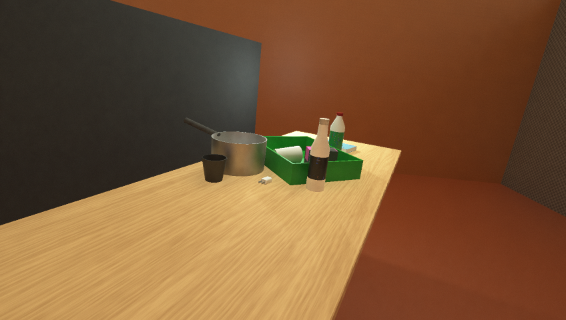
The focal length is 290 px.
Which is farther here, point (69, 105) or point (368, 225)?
point (69, 105)

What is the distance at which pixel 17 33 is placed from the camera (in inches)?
31.52

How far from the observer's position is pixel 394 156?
4.998ft

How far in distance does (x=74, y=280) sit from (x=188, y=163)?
1090 millimetres

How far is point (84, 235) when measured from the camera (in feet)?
1.922

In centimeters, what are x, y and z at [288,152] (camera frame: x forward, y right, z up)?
(115.2, 2.2, 3.0)

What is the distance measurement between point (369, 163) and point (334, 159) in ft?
0.929

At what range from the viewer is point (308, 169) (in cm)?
93.9

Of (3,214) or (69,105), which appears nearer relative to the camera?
(3,214)

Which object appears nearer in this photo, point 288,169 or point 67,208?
point 67,208

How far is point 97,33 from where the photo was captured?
99.0 centimetres

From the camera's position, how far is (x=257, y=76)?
6.462 ft

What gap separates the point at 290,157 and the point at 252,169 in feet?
0.643

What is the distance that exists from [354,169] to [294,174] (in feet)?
0.821

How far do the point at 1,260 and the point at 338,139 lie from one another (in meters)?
1.144

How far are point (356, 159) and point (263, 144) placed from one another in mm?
358

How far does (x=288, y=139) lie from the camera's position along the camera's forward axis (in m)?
1.374

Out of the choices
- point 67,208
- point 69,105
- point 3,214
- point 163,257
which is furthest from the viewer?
point 69,105

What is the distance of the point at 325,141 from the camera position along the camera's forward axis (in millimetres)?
902

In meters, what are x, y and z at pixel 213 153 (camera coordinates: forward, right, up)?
(1.020, -0.243, 0.024)

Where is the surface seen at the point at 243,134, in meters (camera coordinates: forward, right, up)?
(1.156, -0.157, 0.101)

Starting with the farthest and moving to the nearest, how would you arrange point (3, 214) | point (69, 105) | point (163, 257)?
1. point (69, 105)
2. point (3, 214)
3. point (163, 257)

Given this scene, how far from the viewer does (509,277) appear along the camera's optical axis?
2.037 metres
